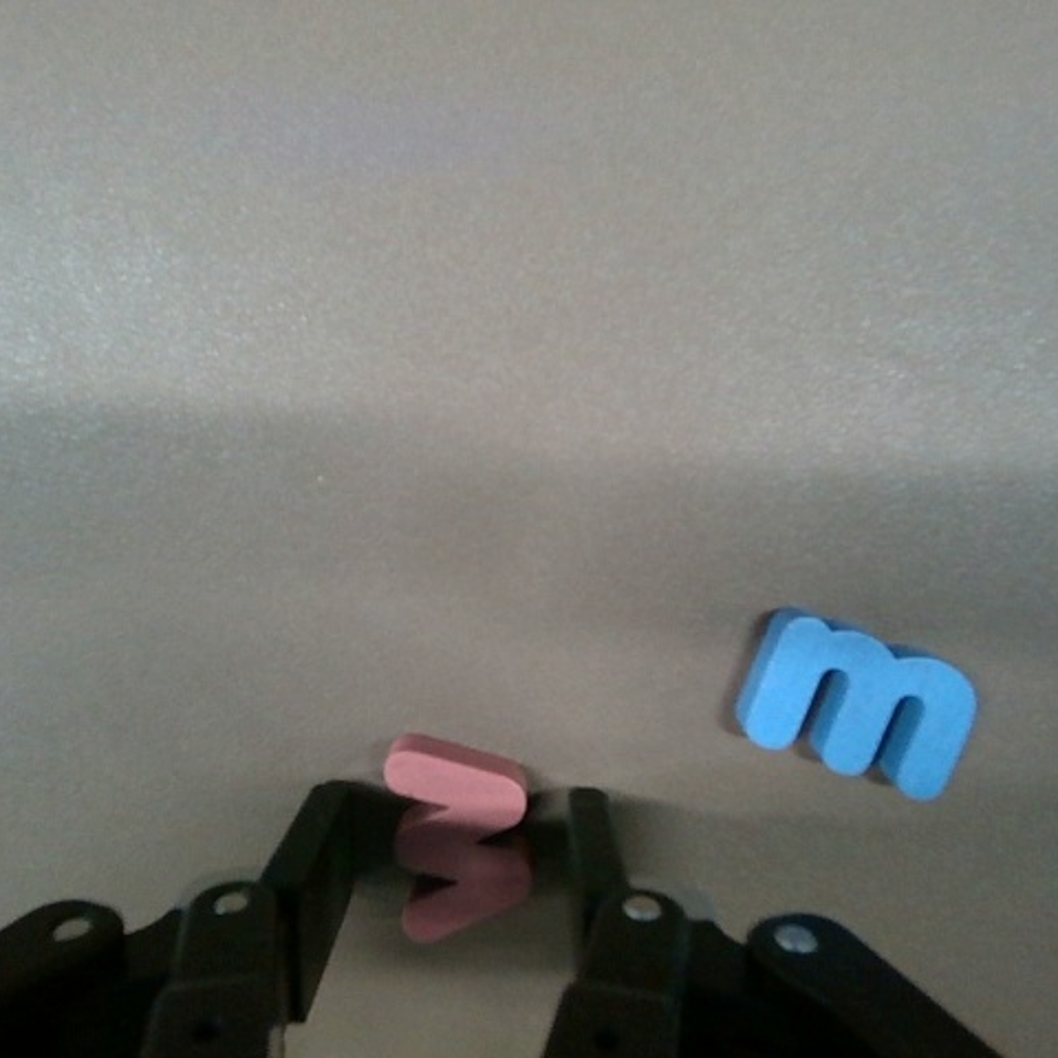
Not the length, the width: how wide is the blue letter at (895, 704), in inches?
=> 0.9 inches
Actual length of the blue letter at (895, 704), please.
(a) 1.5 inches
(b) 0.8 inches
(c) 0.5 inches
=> a
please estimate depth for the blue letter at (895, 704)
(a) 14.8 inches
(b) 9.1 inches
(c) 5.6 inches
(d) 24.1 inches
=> c
